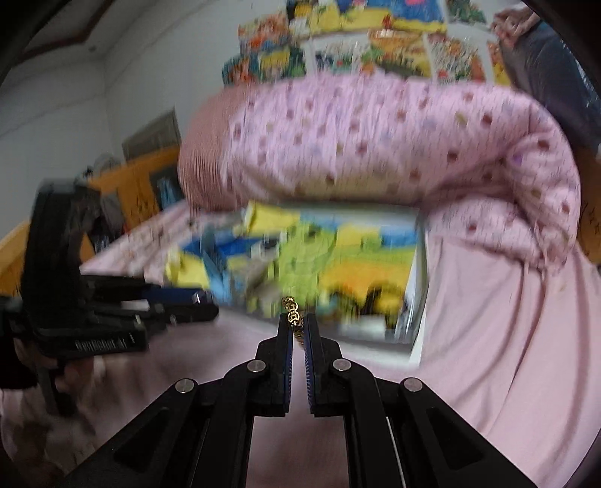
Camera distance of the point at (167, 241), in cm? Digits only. 47.8
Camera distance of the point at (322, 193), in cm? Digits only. 39.4
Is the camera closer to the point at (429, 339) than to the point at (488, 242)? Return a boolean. true
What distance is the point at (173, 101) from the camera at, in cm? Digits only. 114.3
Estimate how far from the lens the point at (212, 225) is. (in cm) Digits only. 53.2
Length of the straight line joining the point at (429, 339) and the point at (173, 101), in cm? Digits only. 180.8
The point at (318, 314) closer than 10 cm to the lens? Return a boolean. false
